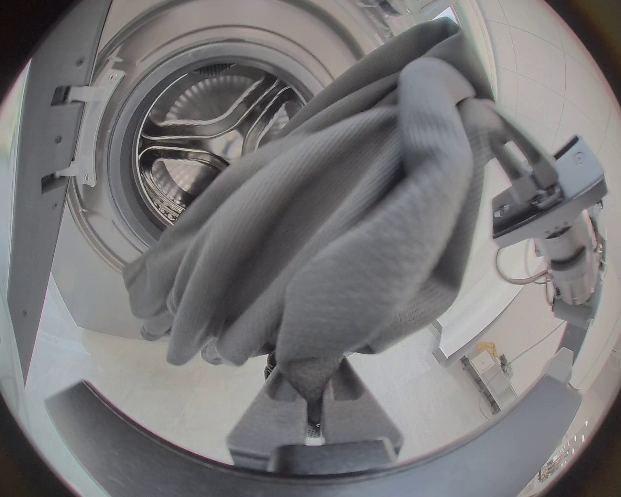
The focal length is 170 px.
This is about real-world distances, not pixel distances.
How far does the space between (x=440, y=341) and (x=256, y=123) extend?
86.63 inches

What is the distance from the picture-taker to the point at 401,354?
95.1 cm

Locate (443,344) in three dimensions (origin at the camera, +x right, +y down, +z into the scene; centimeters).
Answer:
(129.1, 92.9, 120.9)

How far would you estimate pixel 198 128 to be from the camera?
31.1 centimetres

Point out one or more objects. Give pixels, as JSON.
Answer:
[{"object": "cloth", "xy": [323, 226]}]

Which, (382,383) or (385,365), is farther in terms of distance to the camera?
(385,365)

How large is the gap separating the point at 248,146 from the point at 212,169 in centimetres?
12.0

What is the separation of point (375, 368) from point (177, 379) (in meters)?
0.86

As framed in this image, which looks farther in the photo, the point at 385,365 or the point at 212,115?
the point at 385,365

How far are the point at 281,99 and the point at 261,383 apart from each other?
0.81 metres

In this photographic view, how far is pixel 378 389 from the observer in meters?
0.61

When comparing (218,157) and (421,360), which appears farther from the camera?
(421,360)

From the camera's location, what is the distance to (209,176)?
0.40 metres

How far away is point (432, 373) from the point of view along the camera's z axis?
94.5 cm

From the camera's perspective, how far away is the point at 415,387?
731 millimetres

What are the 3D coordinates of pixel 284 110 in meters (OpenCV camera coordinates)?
(-0.071, -0.383, 0.384)

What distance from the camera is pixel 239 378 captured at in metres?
0.39

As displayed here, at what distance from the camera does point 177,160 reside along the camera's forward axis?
340 mm
